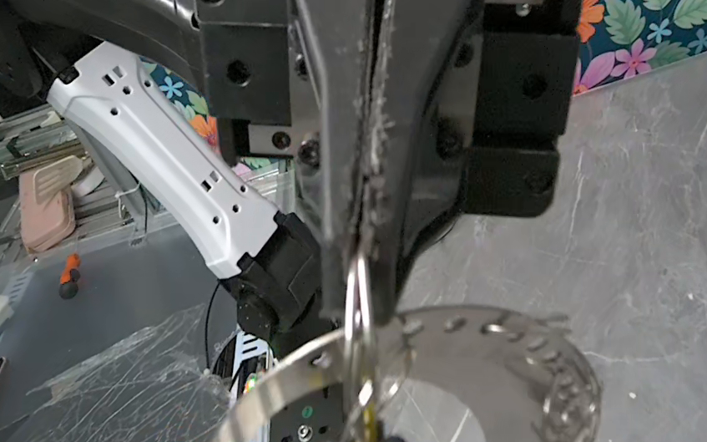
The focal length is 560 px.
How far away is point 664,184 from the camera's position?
0.582m

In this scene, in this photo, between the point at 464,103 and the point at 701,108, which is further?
the point at 701,108

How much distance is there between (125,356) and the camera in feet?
2.143

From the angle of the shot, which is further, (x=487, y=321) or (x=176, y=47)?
(x=176, y=47)

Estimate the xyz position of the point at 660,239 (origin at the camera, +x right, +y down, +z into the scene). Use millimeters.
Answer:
(292, 14, 539)

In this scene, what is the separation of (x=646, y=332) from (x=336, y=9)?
0.465 meters

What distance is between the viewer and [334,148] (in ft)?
0.298

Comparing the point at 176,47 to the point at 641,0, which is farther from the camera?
the point at 641,0

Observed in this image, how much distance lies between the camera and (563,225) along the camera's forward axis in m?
0.589

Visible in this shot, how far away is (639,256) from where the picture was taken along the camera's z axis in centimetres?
53.4

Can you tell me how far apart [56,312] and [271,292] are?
0.419 m

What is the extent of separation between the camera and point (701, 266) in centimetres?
50.8

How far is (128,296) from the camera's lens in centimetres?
72.4

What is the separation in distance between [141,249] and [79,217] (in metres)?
0.183

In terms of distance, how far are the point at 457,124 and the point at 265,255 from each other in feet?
1.137

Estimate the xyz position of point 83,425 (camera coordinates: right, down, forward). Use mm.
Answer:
(-275, 192, 608)

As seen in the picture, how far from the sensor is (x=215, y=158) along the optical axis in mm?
457
